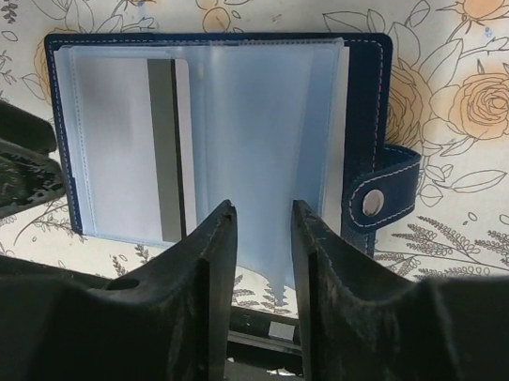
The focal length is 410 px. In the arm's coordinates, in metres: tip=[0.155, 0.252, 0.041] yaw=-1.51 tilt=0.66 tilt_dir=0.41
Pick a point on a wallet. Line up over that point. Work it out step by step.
Wallet: at (205, 118)
Spot straight below the gripper: (272, 198)
Offset right in the image ≈ -0.031 m
Offset up in the image ≈ 0.029 m
Image right, in the arm's axes = (cos(yaw), sin(yaw)) = (cos(-1.51), sin(-1.51)) = (0.061, -0.998)
Image up, in the arm's axes = (-sin(yaw), cos(yaw)) = (0.998, 0.061)
Move = offset right × image right + offset up × image up = -0.031 × (0.061, -0.998) + 0.029 × (0.998, 0.061) = (0.027, 0.033) m
Target = tip + move = (0.155, 0.252) + (0.027, 0.033) = (0.182, 0.285) m
Length of the move = √(0.027² + 0.033²) = 0.043 m
Lined up to begin with (within 0.02 m)? 0.043 ≥ 0.02, so no
